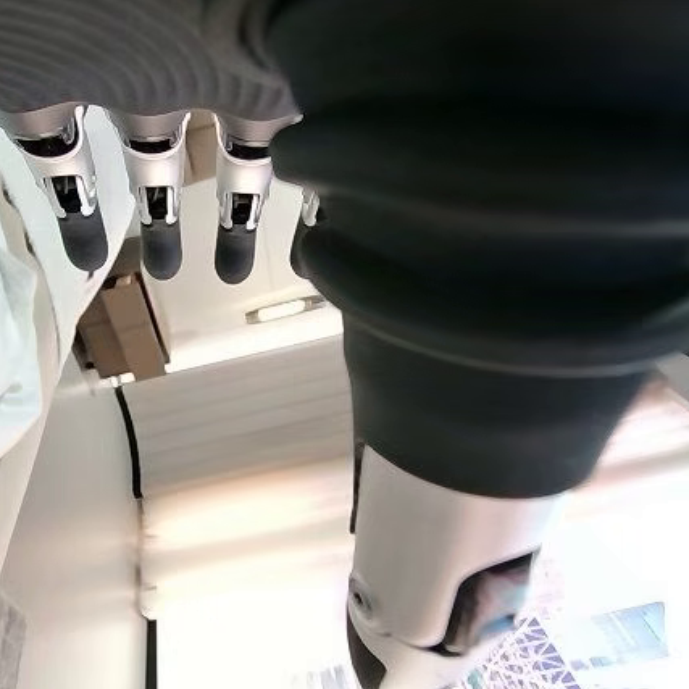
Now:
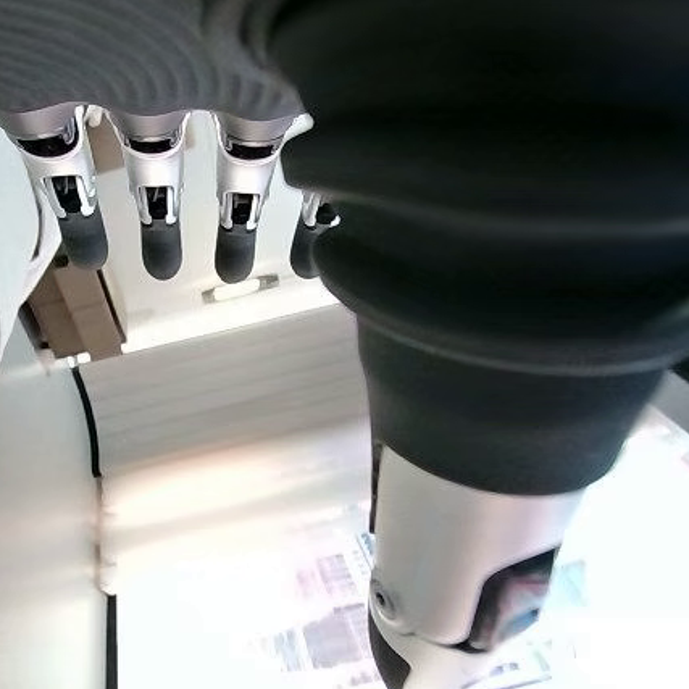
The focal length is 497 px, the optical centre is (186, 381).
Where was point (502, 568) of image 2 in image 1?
on the gripper
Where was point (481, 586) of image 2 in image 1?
on the gripper
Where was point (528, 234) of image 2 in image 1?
on the gripper
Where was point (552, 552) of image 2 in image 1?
on the gripper
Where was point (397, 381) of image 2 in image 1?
on the gripper
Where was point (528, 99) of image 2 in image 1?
on the gripper
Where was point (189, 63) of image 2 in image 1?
on the gripper
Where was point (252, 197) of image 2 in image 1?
on the gripper
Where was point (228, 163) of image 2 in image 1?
on the gripper
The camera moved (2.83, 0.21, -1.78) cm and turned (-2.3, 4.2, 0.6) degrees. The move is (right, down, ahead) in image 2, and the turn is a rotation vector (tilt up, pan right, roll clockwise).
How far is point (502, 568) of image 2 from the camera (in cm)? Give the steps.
Same point in image 1: it moves with the camera, so can't triangulate
Depth: about 6.2 cm
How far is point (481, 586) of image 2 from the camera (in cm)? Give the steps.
Same point in image 1: it moves with the camera, so can't triangulate
Depth: about 6.4 cm
